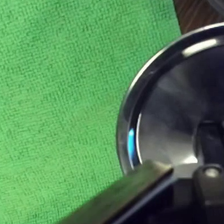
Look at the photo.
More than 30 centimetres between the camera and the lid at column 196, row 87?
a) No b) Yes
a) No
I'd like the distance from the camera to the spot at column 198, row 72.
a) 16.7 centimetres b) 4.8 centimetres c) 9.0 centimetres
a) 16.7 centimetres
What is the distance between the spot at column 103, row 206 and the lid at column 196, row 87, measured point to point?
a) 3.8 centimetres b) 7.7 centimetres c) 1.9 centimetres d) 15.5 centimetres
b) 7.7 centimetres
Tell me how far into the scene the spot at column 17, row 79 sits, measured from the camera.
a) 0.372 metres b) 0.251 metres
b) 0.251 metres
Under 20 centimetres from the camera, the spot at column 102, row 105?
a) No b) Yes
a) No
